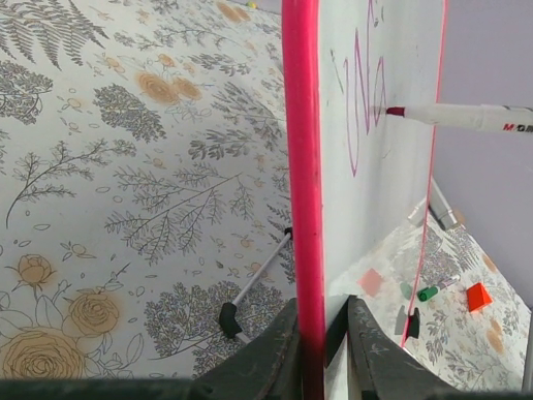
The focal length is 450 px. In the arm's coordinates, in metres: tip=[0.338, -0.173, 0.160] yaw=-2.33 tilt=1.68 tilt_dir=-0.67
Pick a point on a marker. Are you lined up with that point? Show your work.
Marker: pixel (481, 118)
Where the gripper would land if lowered straight down: (324, 308)
Offset right in the picture ≈ 0.019 m
Offset up in the picture ≈ 0.060 m
Picture right, in the arm's axes = (cos(yaw), sin(yaw)) = (cos(-2.33), sin(-2.33)) = (-0.688, -0.725)
Picture up, in the arm's axes = (-sin(yaw), cos(yaw)) = (0.725, -0.688)
Move = offset right * picture right + offset up * picture up = 0.019 * (-0.688, -0.725) + 0.060 * (0.725, -0.688) = (0.030, -0.055) m
Goal = tip + move = (0.338, -0.173) + (0.030, -0.055) = (0.368, -0.228) m
Length of the move = sqrt(0.030^2 + (-0.055)^2) = 0.063 m
Lined up (within 0.02 m)? 0.063 >= 0.02, so no
